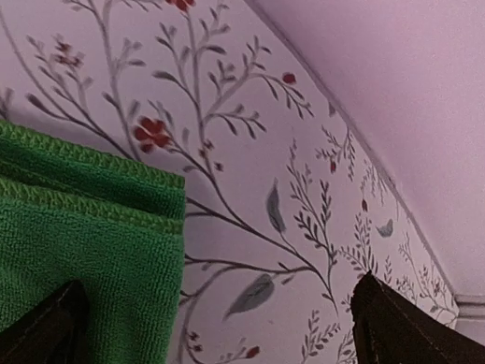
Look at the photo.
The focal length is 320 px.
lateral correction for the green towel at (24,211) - Left: 60 mm.
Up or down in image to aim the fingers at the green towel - Up.
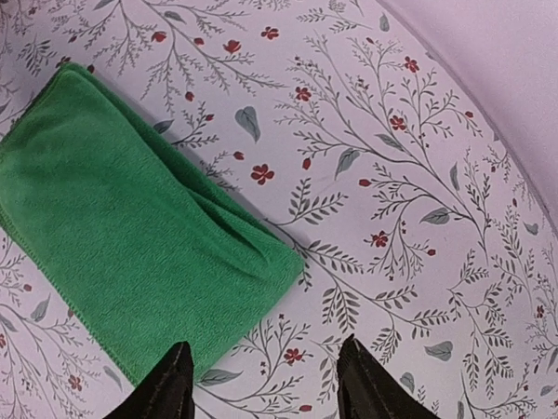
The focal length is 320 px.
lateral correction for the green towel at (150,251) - Left: 80 mm.
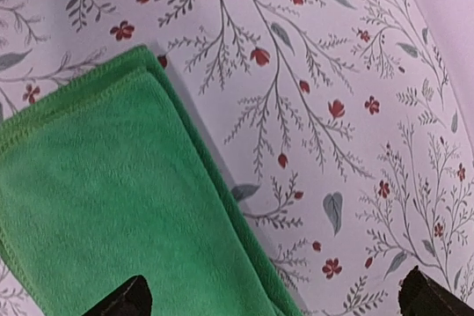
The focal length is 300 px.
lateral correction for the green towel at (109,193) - Left: 97 mm.
